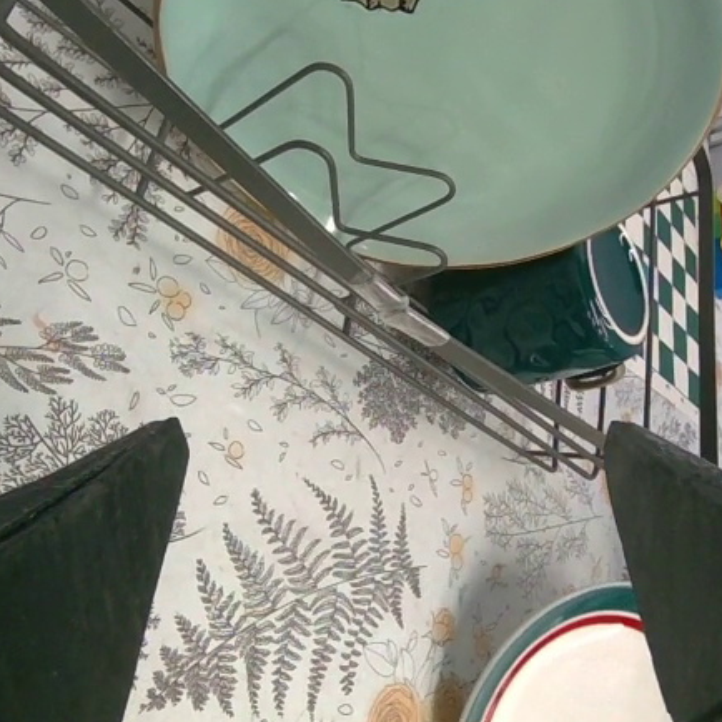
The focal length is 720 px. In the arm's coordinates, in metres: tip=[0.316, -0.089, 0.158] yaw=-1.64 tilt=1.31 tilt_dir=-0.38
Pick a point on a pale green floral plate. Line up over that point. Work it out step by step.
Pale green floral plate: pixel (531, 55)
Where the gripper would land: (66, 484)
Gap right in the image ≈ 0.080 m
Gap up in the image ≈ 0.148 m
Image right, in the arm's axes = (cos(yaw), sin(yaw)) = (cos(-1.64), sin(-1.64)) = (-0.069, -0.998)
Image up, in the arm's axes = (-sin(yaw), cos(yaw)) = (0.998, -0.069)
Move = gap right × image right + gap up × image up = 0.080 × (-0.069, -0.998) + 0.148 × (0.998, -0.069) = (0.142, -0.090) m
Goal = tip + move = (0.316, -0.089) + (0.142, -0.090) = (0.458, -0.179) m
Distance to move = √(0.142² + (-0.090)²) = 0.168 m
Lined up before moving (within 0.02 m)? 0.168 ≥ 0.02, so no
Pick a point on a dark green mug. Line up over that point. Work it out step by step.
Dark green mug: pixel (546, 313)
Where the gripper would land: (66, 484)
Gap right in the image ≈ 0.177 m
Gap up in the image ≈ 0.089 m
Image right, in the arm's axes = (cos(yaw), sin(yaw)) = (cos(-1.64), sin(-1.64)) = (-0.069, -0.998)
Image up, in the arm's axes = (-sin(yaw), cos(yaw)) = (0.998, -0.069)
Move = gap right × image right + gap up × image up = 0.177 × (-0.069, -0.998) + 0.089 × (0.998, -0.069) = (0.077, -0.183) m
Goal = tip + move = (0.316, -0.089) + (0.077, -0.183) = (0.393, -0.272) m
Distance to move = √(0.077² + (-0.183)²) = 0.199 m
Lined up before moving (within 0.02 m)? 0.199 ≥ 0.02, so no
